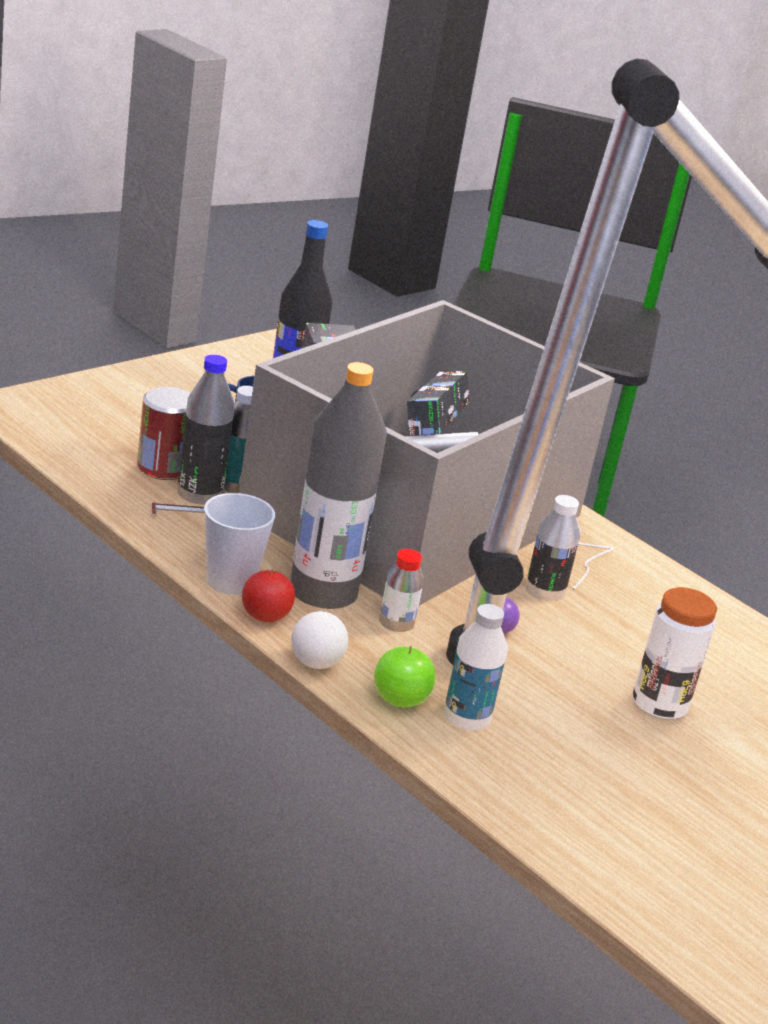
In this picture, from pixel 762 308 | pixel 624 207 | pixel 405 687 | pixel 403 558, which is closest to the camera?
pixel 624 207

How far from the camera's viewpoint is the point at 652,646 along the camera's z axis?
6.259ft

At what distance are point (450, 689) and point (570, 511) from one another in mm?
339

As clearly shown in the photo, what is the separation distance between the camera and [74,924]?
2.41 metres

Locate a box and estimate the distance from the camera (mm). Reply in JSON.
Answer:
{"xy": [438, 403], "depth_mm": 2110}

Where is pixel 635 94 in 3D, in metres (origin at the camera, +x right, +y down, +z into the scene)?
(0.249, -0.413, 1.616)

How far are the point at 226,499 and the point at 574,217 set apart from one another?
71.35 inches

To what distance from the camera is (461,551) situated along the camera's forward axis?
2.10 meters

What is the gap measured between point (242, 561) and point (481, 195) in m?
3.83

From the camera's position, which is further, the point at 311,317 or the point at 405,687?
the point at 311,317

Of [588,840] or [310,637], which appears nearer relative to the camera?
[588,840]

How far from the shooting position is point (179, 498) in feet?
7.24

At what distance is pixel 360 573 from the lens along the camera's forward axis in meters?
2.04

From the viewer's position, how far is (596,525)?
7.631 feet

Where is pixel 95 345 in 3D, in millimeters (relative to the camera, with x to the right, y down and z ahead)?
(-726, -419, 4112)

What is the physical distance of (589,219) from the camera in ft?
5.58

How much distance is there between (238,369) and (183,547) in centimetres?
55.3

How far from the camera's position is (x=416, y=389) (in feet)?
7.91
